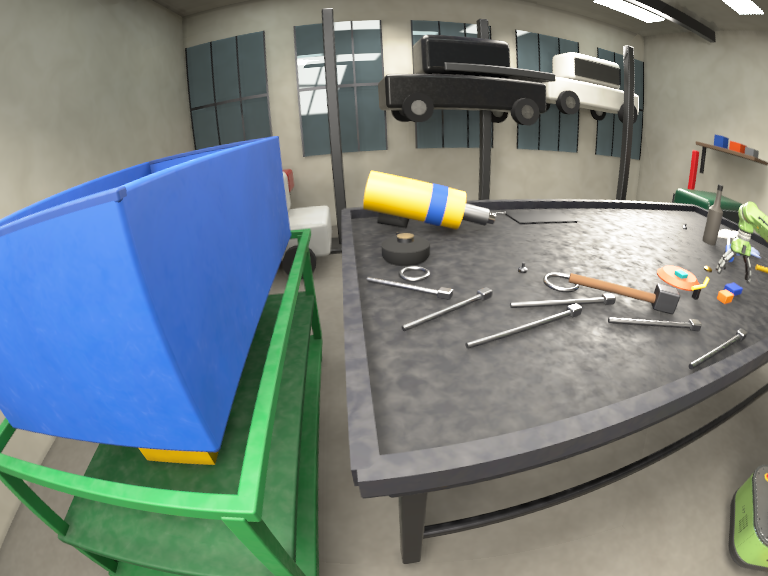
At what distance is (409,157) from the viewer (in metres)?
4.523

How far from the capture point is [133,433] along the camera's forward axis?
544 mm

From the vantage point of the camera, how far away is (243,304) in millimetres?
876

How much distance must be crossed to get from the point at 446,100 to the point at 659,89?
411.4 centimetres

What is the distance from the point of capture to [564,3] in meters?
3.338

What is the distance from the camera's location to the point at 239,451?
1011 millimetres

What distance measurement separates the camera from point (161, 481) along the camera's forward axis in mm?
865

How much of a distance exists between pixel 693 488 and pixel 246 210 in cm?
225.3

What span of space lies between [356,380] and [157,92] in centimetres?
411.3

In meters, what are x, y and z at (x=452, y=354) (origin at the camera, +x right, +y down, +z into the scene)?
(0.175, 0.169, 0.876)

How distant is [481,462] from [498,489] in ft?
3.430

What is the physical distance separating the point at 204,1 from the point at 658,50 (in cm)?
674.4

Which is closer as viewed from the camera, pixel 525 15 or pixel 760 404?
pixel 760 404

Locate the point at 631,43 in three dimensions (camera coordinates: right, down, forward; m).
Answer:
(4.129, -4.079, 3.831)

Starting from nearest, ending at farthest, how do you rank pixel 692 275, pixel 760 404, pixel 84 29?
1. pixel 692 275
2. pixel 760 404
3. pixel 84 29

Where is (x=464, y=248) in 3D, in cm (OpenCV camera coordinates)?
(35.5, -17.4, 152.1)

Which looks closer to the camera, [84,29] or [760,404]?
[760,404]

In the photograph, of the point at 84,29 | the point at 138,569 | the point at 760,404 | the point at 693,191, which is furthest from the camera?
the point at 693,191

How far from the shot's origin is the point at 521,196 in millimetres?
4940

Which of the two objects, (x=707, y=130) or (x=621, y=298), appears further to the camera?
(x=707, y=130)

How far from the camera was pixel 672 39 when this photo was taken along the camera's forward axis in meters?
3.189

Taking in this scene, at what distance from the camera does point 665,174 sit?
14.070 feet

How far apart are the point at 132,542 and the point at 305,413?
1002mm
